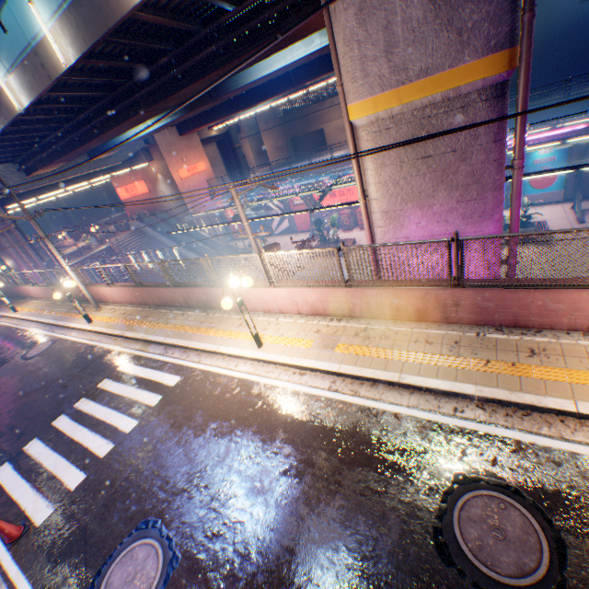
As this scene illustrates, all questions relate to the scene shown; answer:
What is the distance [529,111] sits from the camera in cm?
390

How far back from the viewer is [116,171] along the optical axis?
1211 inches

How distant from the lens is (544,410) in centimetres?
495

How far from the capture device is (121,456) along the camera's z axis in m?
6.96

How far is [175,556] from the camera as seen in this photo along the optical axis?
15.9 ft

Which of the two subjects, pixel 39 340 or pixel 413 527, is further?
pixel 39 340

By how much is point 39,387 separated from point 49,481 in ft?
17.8

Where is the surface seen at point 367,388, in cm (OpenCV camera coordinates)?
(161, 208, 648)

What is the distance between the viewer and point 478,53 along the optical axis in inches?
215

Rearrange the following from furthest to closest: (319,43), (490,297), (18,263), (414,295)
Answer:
(18,263) → (319,43) → (414,295) → (490,297)

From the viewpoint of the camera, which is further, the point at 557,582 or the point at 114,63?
the point at 114,63

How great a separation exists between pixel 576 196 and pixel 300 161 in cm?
3728

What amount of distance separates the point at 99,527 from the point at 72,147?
72.8 feet

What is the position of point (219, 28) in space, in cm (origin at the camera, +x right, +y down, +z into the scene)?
(-275, -978, 1081)

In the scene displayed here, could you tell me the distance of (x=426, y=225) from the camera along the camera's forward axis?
7.64m

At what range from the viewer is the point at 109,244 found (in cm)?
3316

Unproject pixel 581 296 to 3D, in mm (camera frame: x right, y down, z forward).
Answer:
(5342, 43, 5488)

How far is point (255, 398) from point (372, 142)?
6.87 metres

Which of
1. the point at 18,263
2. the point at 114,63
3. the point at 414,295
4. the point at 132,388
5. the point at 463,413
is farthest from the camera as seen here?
the point at 18,263

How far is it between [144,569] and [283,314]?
654 cm

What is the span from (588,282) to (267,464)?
7.00 meters

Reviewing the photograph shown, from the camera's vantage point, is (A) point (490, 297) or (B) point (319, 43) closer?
(A) point (490, 297)

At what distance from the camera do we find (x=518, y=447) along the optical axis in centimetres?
469
